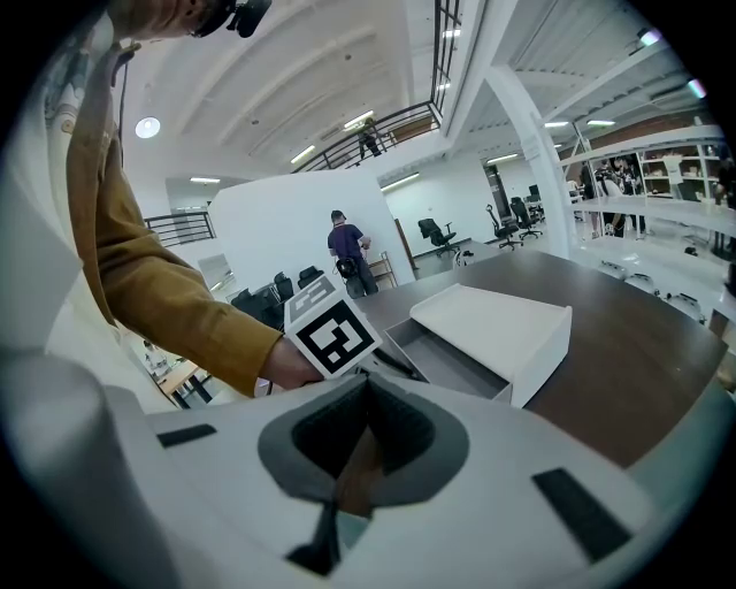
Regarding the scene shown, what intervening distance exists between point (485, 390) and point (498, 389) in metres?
0.02

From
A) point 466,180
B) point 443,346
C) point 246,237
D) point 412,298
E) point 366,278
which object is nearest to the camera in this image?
point 443,346

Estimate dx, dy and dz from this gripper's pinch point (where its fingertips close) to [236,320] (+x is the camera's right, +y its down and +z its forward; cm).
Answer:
(-13.8, -2.1, 5.7)

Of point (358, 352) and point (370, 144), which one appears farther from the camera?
point (370, 144)

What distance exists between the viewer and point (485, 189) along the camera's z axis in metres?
4.13

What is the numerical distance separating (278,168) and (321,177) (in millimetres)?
5653

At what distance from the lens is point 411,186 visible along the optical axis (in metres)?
4.56

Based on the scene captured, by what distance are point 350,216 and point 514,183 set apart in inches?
285.23

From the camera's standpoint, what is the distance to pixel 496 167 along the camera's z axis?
5.06 metres

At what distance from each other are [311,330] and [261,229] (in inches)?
153.71

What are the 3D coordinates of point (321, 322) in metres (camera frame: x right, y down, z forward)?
(-0.040, 0.027, 0.146)

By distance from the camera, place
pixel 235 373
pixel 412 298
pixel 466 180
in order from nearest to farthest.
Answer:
pixel 235 373 < pixel 412 298 < pixel 466 180

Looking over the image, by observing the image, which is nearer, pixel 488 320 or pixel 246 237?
pixel 488 320

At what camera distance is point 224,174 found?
4.11m

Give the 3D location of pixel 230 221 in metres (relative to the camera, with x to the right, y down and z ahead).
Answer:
(-3.177, -1.616, 3.251)

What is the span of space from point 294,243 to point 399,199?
3396 millimetres

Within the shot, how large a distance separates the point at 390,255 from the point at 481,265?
2163 millimetres

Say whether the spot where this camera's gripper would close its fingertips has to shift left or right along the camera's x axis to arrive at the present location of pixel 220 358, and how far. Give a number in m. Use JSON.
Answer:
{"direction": "left", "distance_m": 0.144}

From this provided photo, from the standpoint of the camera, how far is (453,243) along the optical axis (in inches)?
189.62

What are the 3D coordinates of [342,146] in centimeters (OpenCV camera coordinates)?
(-69.3, -394.2, 390.6)

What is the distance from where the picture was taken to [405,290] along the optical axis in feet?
2.49

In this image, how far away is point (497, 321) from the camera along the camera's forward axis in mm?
219

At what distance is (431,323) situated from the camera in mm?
298

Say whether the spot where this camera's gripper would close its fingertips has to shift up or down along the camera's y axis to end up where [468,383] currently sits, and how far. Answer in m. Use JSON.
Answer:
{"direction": "down", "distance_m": 0.085}

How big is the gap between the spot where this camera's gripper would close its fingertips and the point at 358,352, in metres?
0.05

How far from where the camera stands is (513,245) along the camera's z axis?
360.2 centimetres

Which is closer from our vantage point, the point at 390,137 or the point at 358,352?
the point at 358,352
